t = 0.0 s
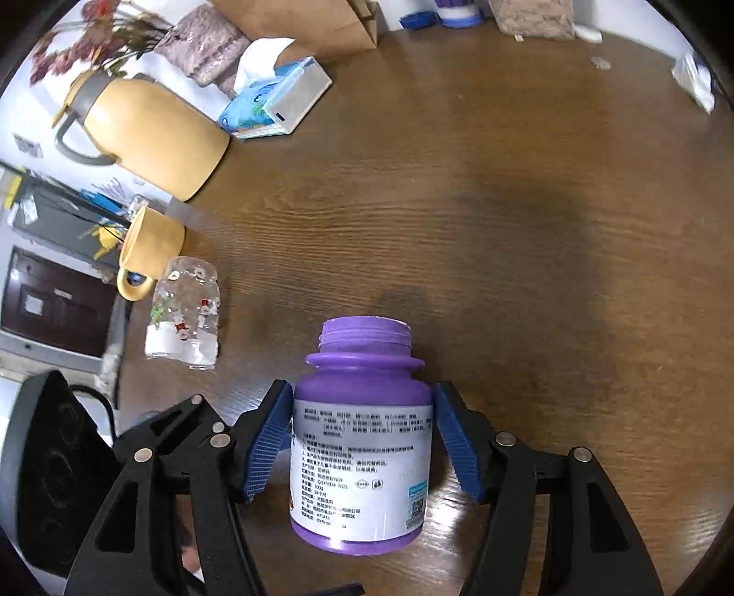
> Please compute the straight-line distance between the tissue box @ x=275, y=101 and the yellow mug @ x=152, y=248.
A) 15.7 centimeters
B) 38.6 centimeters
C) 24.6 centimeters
C
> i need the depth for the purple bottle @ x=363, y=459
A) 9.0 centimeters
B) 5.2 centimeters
A
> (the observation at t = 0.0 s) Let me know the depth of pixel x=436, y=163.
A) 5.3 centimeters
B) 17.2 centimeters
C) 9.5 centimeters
B
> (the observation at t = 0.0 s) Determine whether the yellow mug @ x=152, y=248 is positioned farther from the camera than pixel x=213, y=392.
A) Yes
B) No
A
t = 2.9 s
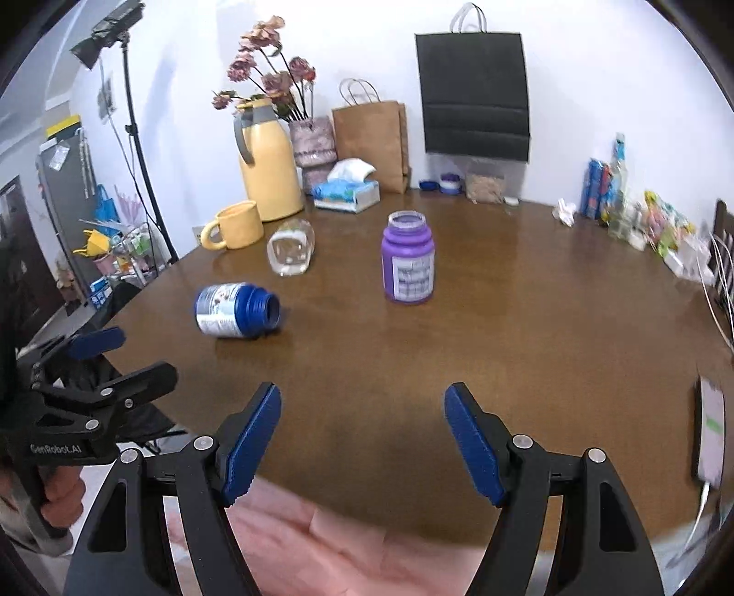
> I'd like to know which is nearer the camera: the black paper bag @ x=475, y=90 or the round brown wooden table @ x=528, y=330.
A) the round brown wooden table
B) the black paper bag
A
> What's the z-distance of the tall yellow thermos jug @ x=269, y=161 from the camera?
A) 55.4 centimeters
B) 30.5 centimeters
A
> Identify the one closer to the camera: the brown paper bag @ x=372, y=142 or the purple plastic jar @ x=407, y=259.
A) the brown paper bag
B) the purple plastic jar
B
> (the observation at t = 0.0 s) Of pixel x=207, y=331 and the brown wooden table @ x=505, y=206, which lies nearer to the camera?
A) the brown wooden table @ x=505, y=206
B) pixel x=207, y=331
A
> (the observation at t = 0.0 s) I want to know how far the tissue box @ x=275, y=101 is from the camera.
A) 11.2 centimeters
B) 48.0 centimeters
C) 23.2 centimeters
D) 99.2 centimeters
C
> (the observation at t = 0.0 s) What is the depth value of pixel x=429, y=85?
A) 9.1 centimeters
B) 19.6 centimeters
B
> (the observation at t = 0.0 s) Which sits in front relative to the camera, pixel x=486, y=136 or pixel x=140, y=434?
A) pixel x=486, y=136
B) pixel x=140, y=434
B
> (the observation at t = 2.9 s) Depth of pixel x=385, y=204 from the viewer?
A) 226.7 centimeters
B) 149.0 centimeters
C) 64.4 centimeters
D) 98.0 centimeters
C
